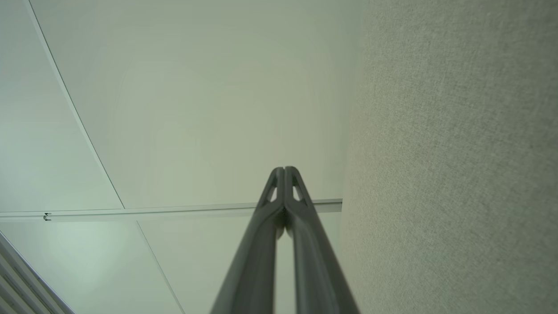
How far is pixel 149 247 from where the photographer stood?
3.190 feet

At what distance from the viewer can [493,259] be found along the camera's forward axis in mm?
119

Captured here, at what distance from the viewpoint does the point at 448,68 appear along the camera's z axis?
0.135 metres

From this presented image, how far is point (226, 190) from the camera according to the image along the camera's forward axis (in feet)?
2.945

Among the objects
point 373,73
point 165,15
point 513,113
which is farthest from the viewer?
point 165,15

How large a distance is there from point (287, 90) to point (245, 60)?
0.518 ft

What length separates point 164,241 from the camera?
98.6 centimetres

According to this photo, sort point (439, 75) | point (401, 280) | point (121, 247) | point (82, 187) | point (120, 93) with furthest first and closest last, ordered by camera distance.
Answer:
point (121, 247)
point (82, 187)
point (120, 93)
point (401, 280)
point (439, 75)

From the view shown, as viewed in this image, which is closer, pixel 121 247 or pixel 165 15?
pixel 165 15

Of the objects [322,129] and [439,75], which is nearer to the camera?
[439,75]

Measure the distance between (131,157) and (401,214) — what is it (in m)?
0.892

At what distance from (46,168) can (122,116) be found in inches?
14.75

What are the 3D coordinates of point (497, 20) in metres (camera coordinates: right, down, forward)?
(0.109, -0.068, 0.103)

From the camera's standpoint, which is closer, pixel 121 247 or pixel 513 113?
pixel 513 113

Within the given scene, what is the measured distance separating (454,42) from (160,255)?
1.222m

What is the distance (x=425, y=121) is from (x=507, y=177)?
6.3 cm

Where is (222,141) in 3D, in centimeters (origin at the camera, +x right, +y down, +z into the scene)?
(-20.4, -5.4, 79.1)

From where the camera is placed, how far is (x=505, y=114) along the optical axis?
105mm

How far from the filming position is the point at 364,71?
9.92 inches

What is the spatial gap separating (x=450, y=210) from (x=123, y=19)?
2.696 feet

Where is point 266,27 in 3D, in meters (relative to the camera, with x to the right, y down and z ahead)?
(-0.037, -0.373, 0.622)

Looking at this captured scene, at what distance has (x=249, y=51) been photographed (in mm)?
650

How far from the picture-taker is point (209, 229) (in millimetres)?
981
